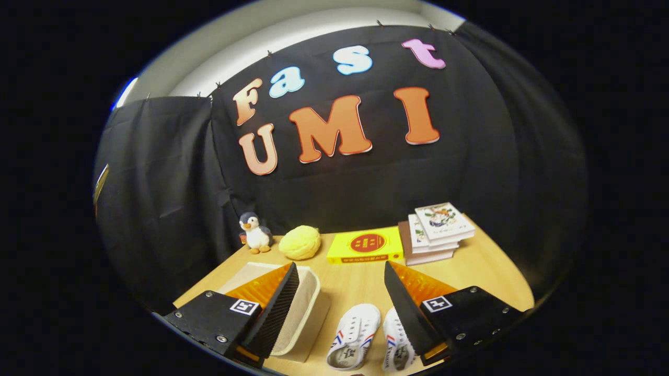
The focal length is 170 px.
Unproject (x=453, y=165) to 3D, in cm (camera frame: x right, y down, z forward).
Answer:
(53.4, -15.7, 67.0)

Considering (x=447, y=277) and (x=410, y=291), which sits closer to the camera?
(x=410, y=291)

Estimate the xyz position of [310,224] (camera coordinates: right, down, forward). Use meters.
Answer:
(-0.168, 0.195, 0.966)

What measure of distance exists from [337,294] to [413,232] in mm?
348

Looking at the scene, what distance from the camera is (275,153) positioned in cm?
89.1

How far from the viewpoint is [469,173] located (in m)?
0.655

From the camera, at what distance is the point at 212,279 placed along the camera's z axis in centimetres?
49.6

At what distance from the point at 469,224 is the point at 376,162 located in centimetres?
50.2

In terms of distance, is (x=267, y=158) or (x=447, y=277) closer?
(x=447, y=277)

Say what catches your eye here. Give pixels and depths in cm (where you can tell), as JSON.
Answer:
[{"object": "yellow round plush", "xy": [300, 242], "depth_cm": 58.9}, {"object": "flat yellow box", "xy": [366, 245], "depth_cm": 58.1}, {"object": "beige storage box", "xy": [308, 308], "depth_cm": 24.9}, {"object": "wooden table", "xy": [486, 271]}, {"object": "small plush penguin", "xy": [254, 232], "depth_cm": 72.5}]

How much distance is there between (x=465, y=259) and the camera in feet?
1.306

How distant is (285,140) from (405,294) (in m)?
0.931

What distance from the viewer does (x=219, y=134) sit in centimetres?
96.9

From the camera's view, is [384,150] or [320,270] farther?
[384,150]

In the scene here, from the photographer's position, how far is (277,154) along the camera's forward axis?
2.919 feet

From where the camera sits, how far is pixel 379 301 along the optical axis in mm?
346

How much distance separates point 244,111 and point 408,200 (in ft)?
3.799

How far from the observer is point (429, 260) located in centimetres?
44.6
